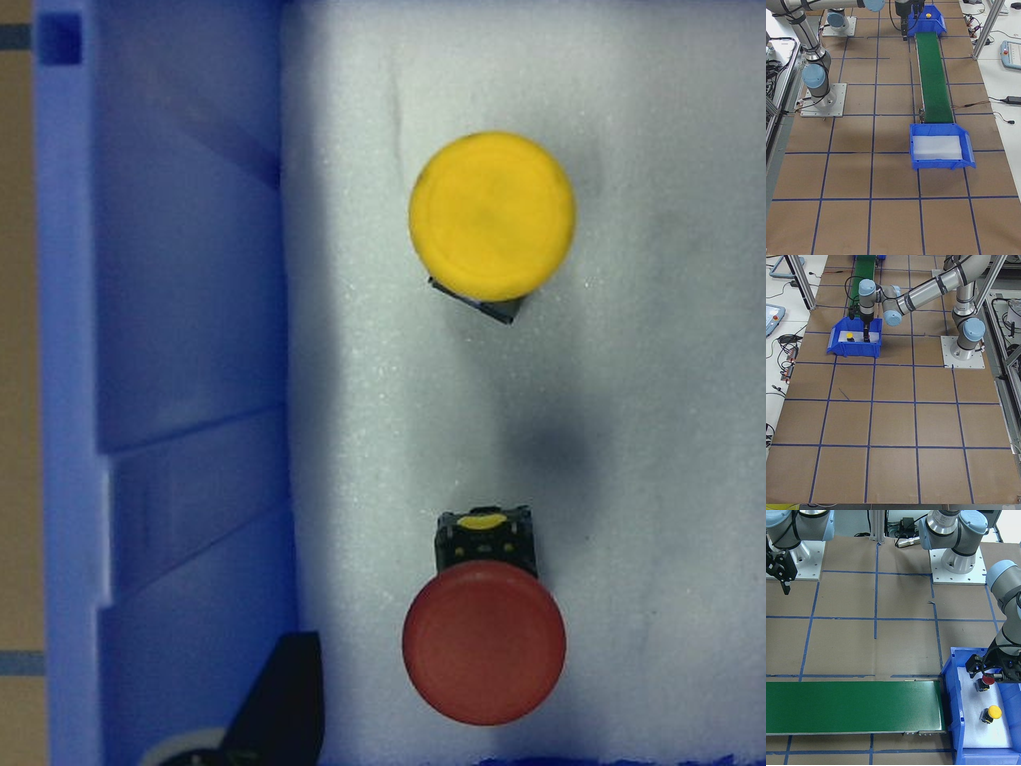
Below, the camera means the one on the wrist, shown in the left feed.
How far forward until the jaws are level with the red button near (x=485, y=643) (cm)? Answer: Around 1.3 cm
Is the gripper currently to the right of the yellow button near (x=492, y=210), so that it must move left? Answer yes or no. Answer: Yes
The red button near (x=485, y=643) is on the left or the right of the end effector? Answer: Left
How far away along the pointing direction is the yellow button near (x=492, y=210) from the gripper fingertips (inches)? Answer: Around 0.8 in
